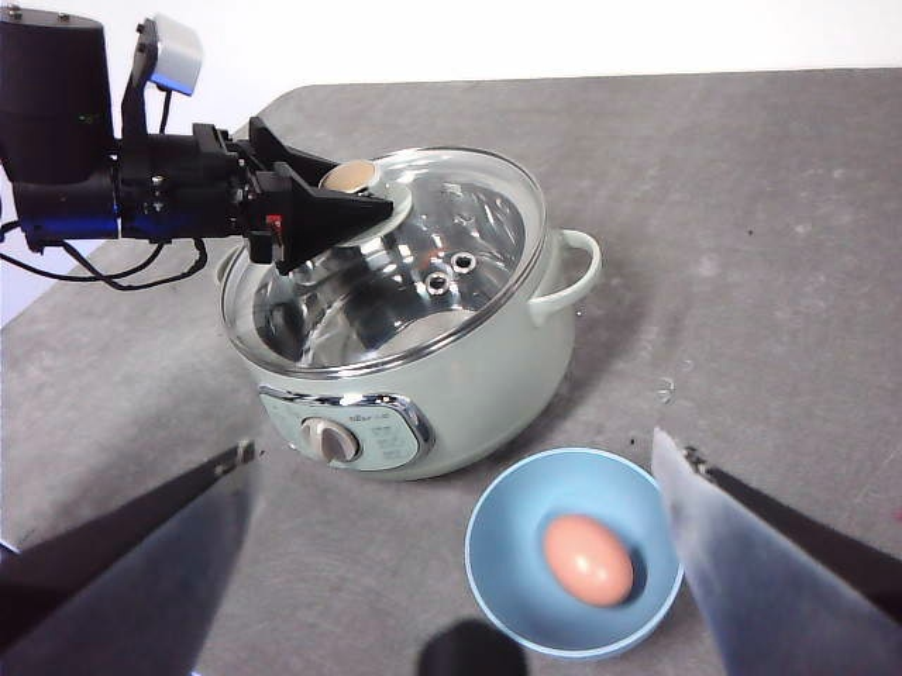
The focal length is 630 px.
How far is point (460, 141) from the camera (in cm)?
80.2
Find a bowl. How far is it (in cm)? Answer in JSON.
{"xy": [558, 482], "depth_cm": 39.7}
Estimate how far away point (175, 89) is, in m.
0.351
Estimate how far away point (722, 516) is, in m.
0.106
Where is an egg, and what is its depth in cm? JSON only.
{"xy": [587, 556], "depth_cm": 35.7}
